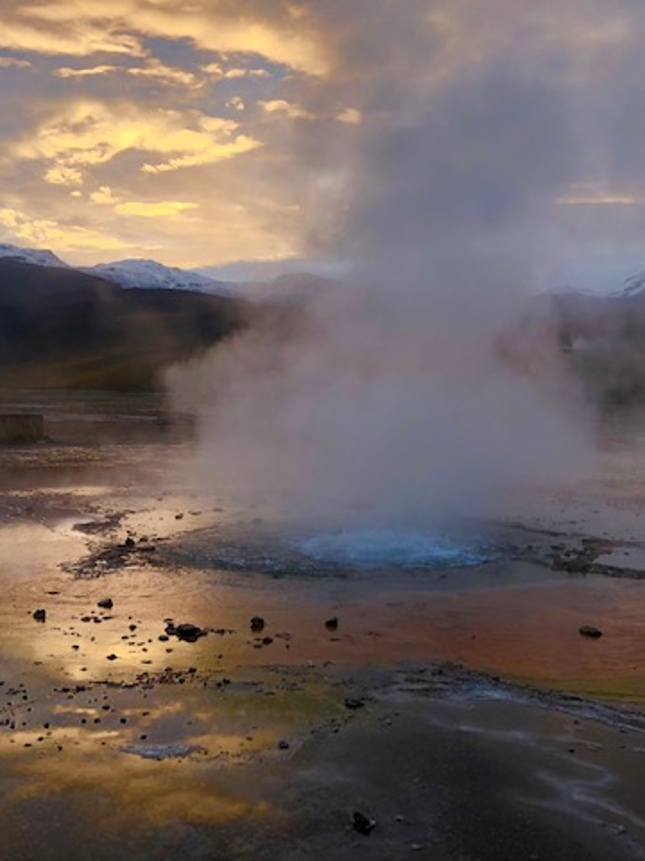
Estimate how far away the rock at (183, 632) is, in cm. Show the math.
Edges: (165, 631), (206, 634)
True size ≈ 37.1 cm
Size in the image = sqrt((206 - 165)^2 + (634 - 631)^2) = 41 px
Focal length ≈ 880 px
Depth = focal length * true size / size in the image = 880 * 37.1 / 41 = 796.3 cm
